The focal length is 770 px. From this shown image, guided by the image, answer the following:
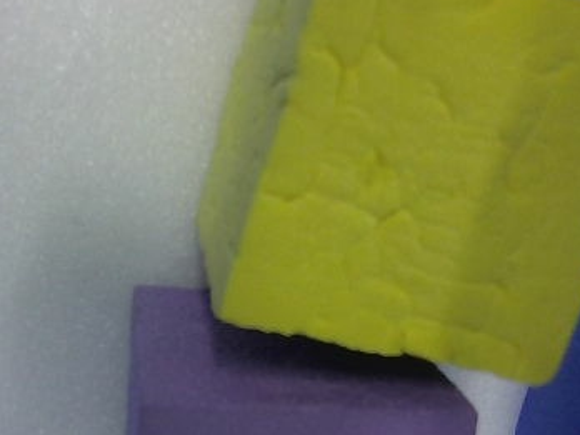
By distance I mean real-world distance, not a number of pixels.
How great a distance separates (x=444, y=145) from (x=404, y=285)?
0.02 meters

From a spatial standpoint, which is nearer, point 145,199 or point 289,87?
point 289,87

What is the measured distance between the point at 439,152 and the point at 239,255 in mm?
34

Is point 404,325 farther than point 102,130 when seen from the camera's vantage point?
No

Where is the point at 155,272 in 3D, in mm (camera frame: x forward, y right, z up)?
(178, -31, -13)

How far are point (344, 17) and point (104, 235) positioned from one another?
86mm

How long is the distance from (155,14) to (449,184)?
7.9 cm

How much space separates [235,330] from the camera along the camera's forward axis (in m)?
0.15

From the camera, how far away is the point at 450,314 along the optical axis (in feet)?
0.42

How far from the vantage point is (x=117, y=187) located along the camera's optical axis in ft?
0.56

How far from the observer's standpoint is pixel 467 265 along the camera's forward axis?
0.12 meters

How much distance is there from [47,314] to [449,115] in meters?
0.10

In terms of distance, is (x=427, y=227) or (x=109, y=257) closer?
(x=427, y=227)

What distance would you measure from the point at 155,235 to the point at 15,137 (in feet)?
0.12

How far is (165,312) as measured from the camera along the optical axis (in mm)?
162

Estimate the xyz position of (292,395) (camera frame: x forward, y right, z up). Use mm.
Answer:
(130, 0, -30)

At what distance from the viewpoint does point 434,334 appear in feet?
0.42

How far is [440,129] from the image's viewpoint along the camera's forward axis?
119 mm

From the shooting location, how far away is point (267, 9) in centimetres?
14.8

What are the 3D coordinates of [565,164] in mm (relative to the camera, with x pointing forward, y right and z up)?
(124, 43, 8)

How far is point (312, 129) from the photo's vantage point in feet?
0.38
